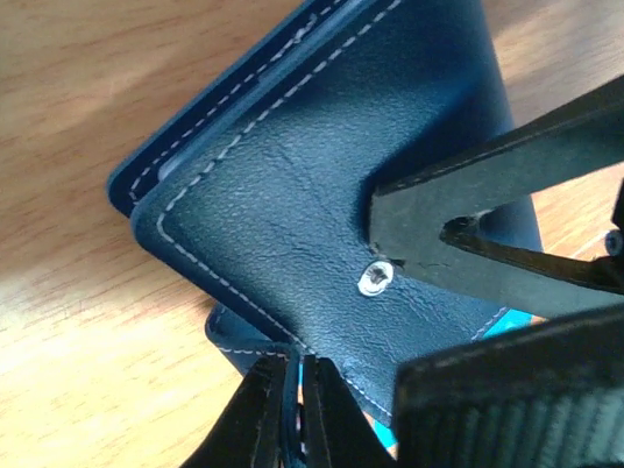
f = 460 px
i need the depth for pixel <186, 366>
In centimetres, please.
11.5 cm
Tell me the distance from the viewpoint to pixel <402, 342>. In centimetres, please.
12.0 cm
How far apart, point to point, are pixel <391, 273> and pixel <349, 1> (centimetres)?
5.8 cm
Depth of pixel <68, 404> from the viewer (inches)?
4.0 in
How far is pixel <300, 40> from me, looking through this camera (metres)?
0.077 m
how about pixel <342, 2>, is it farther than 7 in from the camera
no
